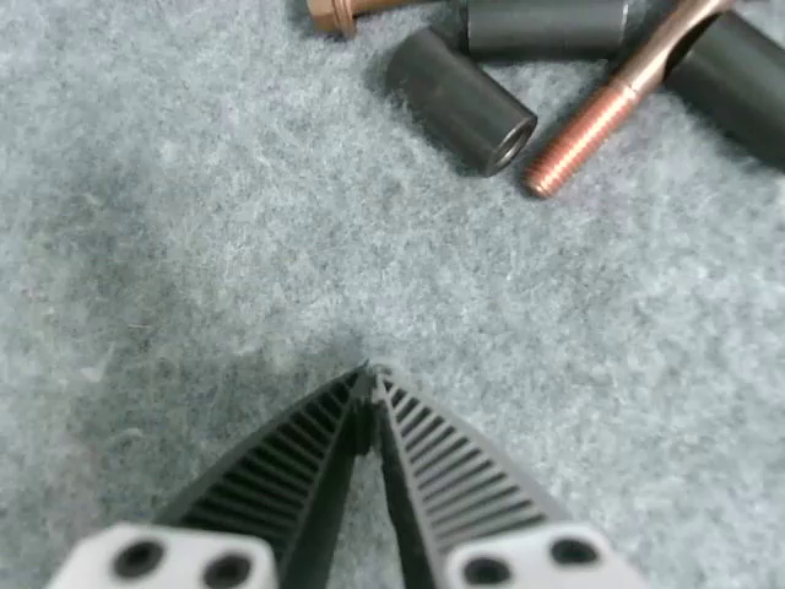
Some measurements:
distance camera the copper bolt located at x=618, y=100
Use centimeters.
12.0 centimeters
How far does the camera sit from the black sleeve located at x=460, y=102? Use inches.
4.9 inches
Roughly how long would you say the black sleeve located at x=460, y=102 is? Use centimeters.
3.7 centimeters
